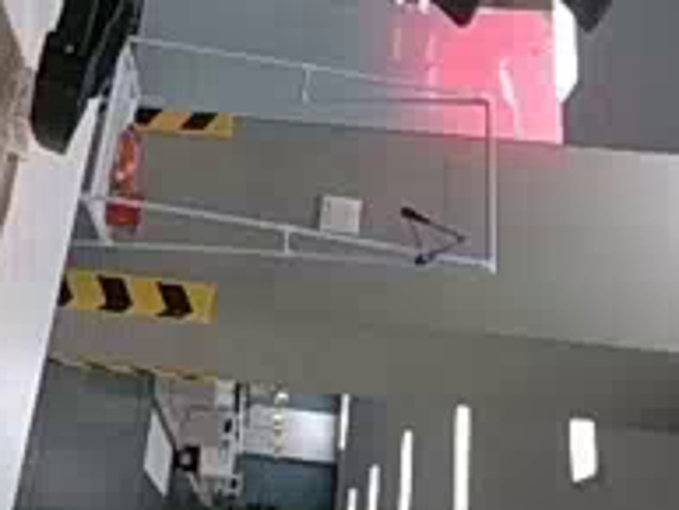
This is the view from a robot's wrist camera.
> So which is further, point (656, 399) or point (307, 455)?
point (307, 455)
> What's the camera's distance to point (557, 374)? Answer in centimetres.
260cm
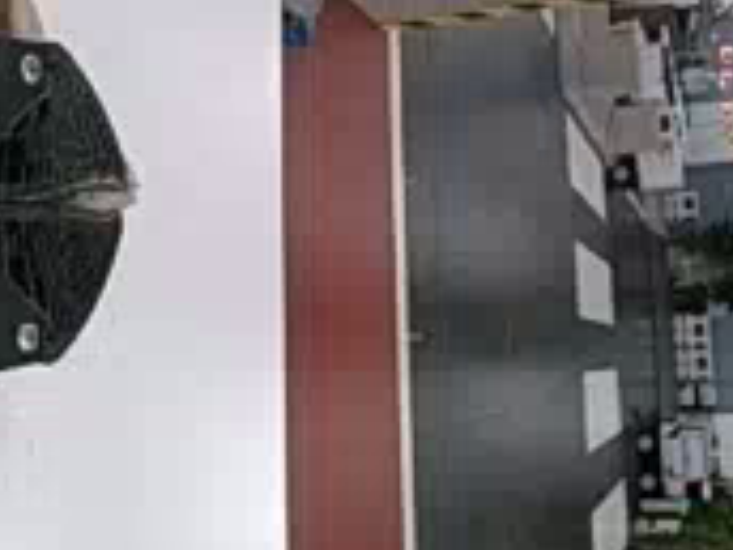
> So which is further, point (718, 223) or point (483, 2)?
point (718, 223)
> What's the camera's distance to point (210, 313)? Answer in centimetres.
37cm
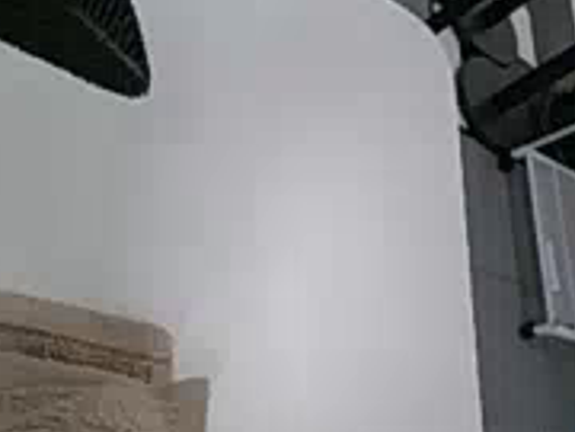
> So which is further, point (23, 155) or the towel at (14, 417)?
point (23, 155)
> What's the camera's distance to point (496, 97)? Answer in centimetres.
195cm
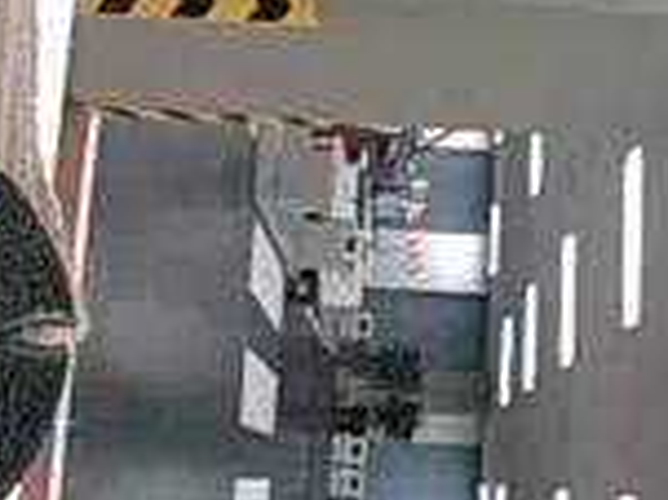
> So which is further, point (466, 148) or point (157, 201)?
point (466, 148)
> What's the camera's distance to point (289, 148)? Answer in centimetres.
735cm
